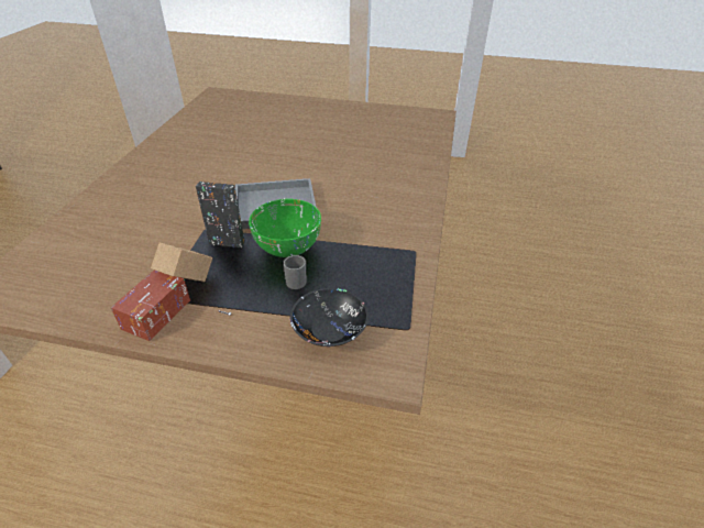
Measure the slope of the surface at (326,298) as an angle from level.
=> 47 degrees
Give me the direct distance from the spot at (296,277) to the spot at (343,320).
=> 0.126 m
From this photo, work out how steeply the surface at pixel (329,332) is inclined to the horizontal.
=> 0 degrees
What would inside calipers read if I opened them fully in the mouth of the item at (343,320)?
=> 0.124 m
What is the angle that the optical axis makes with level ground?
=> 41 degrees
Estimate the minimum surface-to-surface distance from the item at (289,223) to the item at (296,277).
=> 0.022 m
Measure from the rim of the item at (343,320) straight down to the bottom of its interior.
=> 0.032 m
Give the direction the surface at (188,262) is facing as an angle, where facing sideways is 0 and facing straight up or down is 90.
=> 0 degrees
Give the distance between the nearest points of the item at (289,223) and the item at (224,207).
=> 0.022 m
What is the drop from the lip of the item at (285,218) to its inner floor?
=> 0.070 m
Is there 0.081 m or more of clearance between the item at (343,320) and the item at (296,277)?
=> No
